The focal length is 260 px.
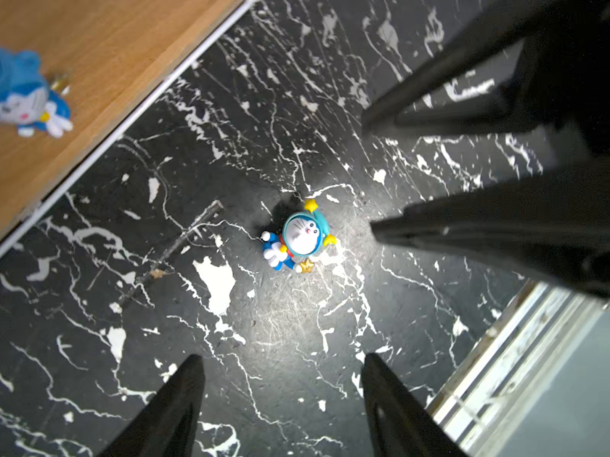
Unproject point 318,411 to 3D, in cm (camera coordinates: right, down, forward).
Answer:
(1.0, 14.3, 21.8)

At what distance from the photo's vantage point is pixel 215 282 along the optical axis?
0.589 ft

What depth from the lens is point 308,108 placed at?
185mm

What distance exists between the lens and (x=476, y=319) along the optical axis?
258 mm

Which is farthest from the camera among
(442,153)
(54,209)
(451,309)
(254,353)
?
(451,309)

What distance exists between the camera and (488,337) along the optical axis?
266mm

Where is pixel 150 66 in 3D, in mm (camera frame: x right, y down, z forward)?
(-91, -89, 141)

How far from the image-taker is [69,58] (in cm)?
12.9

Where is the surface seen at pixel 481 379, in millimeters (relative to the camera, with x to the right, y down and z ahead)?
(173, 139, 270)

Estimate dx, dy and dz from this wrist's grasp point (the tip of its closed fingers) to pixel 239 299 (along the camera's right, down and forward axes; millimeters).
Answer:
(-42, 0, 90)

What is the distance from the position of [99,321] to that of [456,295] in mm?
287

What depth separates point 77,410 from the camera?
0.529 ft

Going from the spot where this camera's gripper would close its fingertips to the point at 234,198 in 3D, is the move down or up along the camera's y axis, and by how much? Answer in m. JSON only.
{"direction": "up", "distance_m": 0.068}

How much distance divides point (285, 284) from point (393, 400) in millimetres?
127

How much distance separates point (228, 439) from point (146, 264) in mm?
142

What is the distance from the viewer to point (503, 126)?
111mm

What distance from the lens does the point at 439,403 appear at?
258mm

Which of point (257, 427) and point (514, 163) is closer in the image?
point (257, 427)

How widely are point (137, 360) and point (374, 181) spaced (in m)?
0.213

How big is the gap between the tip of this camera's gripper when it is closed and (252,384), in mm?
124

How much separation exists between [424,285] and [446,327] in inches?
1.86

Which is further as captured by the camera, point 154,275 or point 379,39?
point 379,39

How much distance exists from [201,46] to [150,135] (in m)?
0.063

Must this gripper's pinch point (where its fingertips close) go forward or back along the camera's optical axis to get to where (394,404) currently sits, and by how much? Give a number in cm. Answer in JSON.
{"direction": "back", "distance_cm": 2.2}

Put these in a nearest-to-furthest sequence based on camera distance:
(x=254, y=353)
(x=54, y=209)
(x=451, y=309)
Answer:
(x=54, y=209) < (x=254, y=353) < (x=451, y=309)

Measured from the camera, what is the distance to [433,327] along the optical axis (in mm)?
244

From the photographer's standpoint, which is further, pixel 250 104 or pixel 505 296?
pixel 505 296
